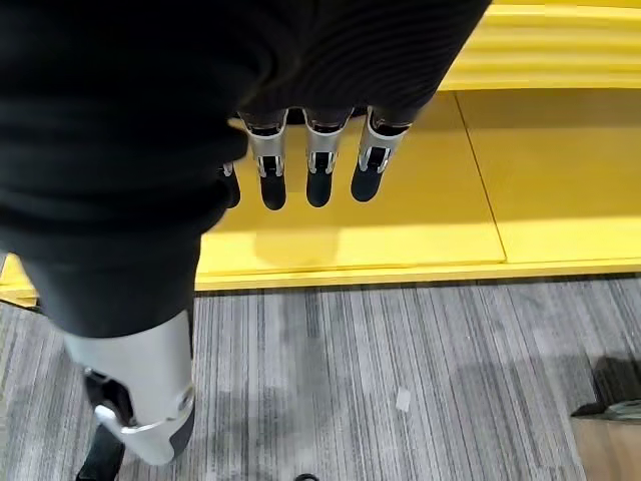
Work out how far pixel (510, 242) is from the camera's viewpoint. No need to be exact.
50 centimetres
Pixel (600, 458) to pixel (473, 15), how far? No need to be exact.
72 centimetres
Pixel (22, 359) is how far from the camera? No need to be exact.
64 centimetres
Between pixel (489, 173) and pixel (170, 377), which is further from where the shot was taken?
pixel (489, 173)
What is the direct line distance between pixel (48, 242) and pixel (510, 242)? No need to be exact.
58 centimetres
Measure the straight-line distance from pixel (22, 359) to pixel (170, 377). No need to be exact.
81 centimetres
